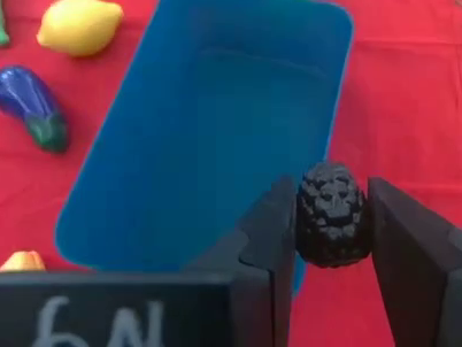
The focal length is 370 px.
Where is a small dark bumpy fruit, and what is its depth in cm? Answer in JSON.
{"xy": [331, 220], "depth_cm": 9.4}
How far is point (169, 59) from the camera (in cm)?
26.4
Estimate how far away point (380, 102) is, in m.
0.29
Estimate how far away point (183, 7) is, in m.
0.26
